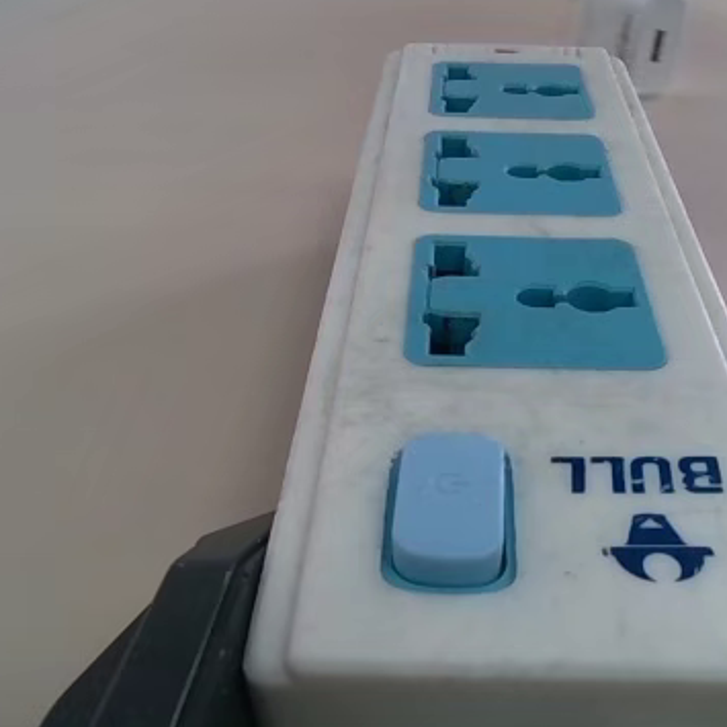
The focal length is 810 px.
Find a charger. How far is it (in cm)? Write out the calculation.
Pixel: (637, 25)
Edges: (578, 39), (680, 39)
Apparent size = 680 - 578 = 102 px
Real size: about 3.8 cm
Depth = focal length * real size / apparent size = 810 * 3.8 / 102 = 30.2 cm
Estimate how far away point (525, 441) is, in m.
0.09
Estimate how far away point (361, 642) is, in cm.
7.1
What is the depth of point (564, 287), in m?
0.11
